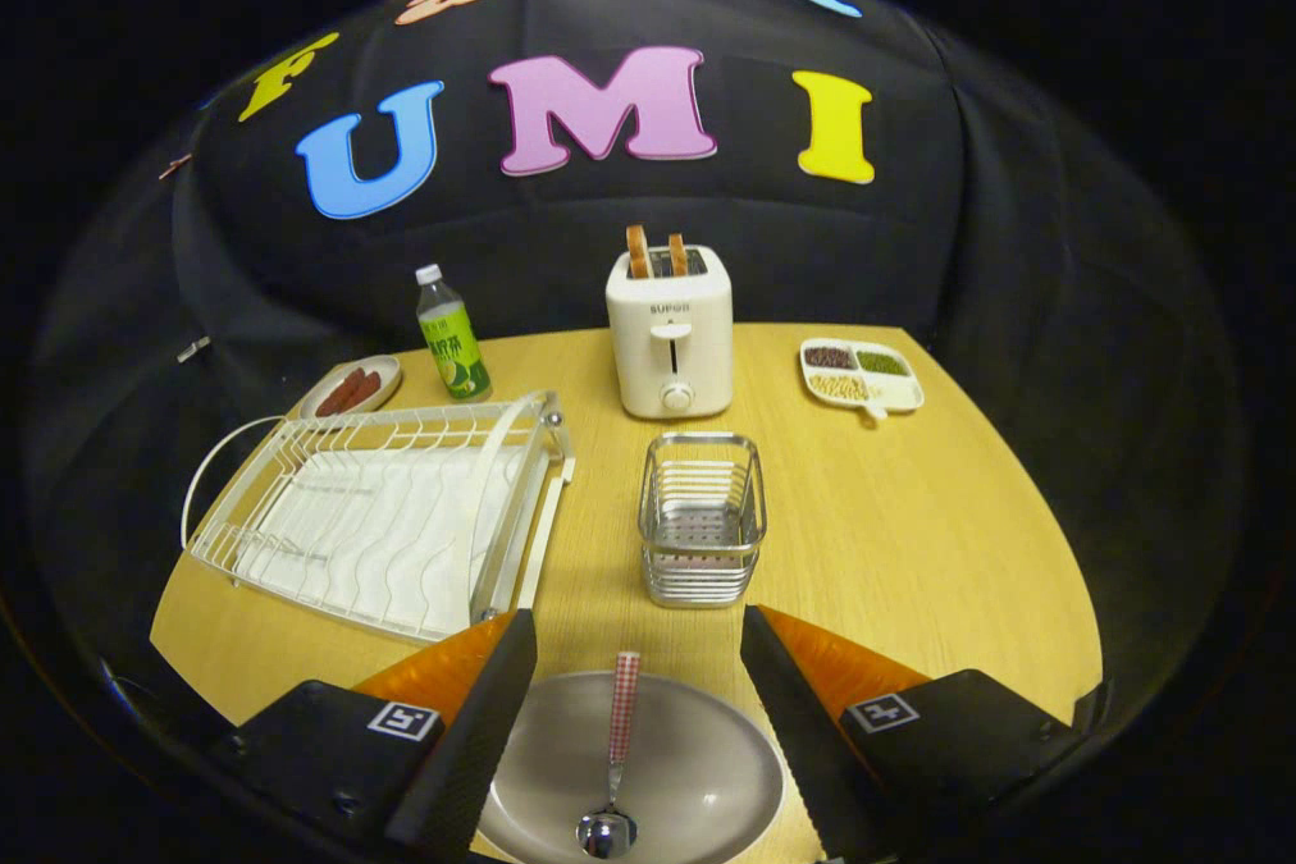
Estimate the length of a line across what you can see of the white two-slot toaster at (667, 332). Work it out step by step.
Actual size ≈ 11.2 cm
Opposite edges: (612, 337), (731, 328)
Size in pixels = √((731 - 612)² + (337 - 328)²) = 119 px
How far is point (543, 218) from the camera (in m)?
0.554
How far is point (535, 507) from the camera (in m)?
0.361
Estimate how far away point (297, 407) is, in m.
0.594
